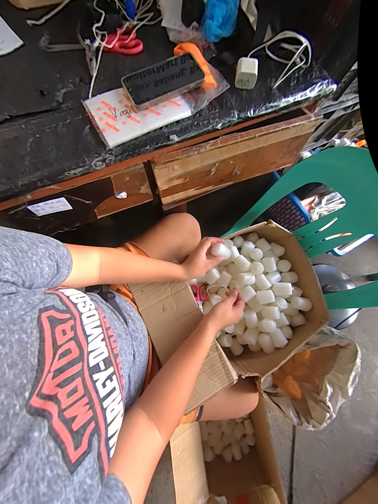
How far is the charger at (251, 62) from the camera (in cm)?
35.1
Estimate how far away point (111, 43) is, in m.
0.352
